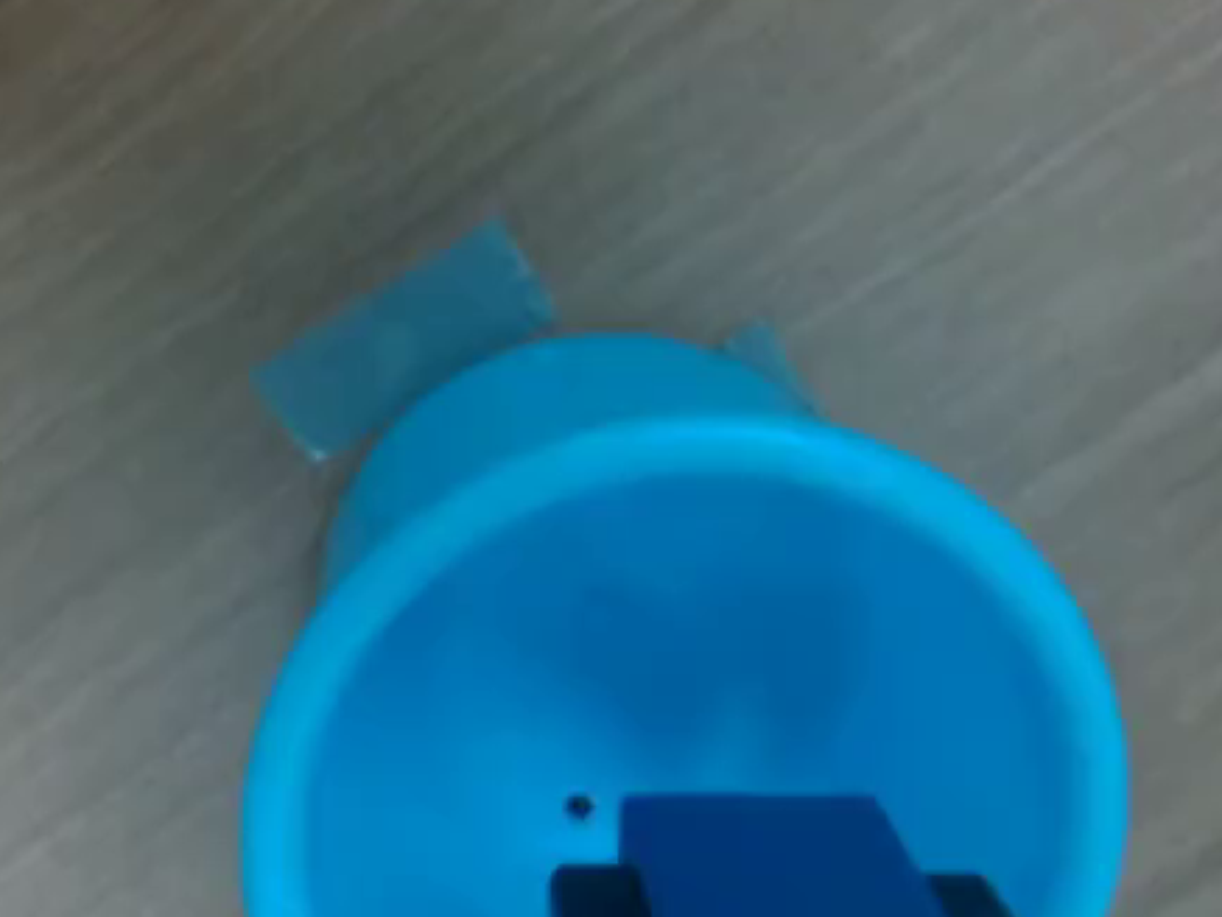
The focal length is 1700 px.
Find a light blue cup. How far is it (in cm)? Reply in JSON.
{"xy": [624, 577], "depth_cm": 25.8}
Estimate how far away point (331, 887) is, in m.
0.21
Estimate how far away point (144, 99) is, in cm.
24.1
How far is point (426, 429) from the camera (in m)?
0.23
